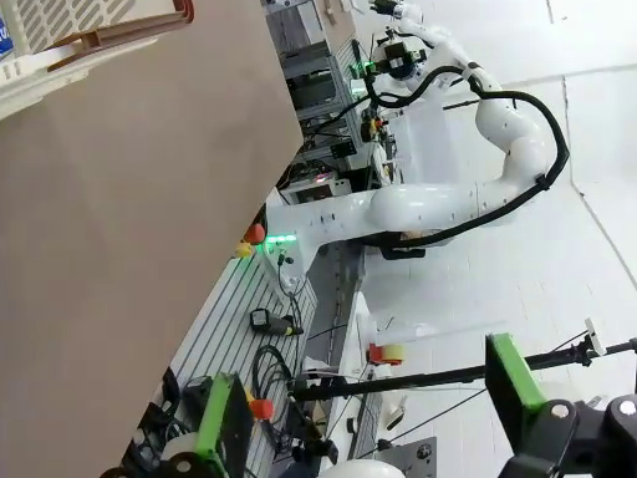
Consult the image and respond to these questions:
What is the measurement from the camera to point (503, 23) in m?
3.191

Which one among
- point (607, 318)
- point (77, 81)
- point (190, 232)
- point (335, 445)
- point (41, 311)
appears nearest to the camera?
point (41, 311)

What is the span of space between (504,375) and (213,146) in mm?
784

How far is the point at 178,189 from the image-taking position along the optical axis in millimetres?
677

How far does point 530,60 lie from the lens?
3.289 m

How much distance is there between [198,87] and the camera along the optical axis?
0.790 m

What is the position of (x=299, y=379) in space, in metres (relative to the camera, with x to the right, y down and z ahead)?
(-0.053, 0.375, 1.171)

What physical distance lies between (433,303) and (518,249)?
83.2 centimetres

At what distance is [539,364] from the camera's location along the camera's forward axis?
2.888 ft

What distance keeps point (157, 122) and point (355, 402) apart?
1.130m

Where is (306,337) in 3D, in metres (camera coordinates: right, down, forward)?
(-0.035, 0.285, 1.279)

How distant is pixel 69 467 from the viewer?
357mm

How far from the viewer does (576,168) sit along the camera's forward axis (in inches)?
143.83

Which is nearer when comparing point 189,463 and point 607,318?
point 189,463

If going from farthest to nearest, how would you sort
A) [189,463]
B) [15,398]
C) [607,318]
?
1. [607,318]
2. [15,398]
3. [189,463]

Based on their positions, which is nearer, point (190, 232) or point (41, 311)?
point (41, 311)

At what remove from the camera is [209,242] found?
755 mm

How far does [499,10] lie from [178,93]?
3.376 meters

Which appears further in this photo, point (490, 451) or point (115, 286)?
point (490, 451)

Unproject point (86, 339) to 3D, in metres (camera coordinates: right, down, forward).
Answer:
(-0.249, 0.108, 0.434)

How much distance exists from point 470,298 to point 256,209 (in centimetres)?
238.1

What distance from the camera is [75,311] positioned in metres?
0.425

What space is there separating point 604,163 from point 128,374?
13.965ft
